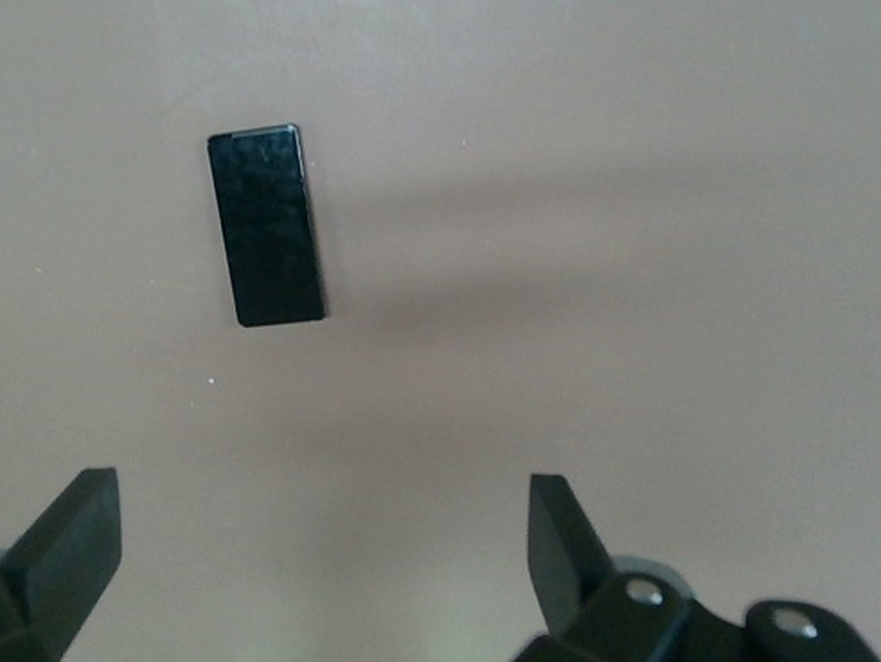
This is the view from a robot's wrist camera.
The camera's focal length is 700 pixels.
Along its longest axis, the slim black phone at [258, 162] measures 15.8 centimeters.
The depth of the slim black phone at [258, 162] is 54.4 centimeters.
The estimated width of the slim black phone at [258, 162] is 7.1 centimeters.
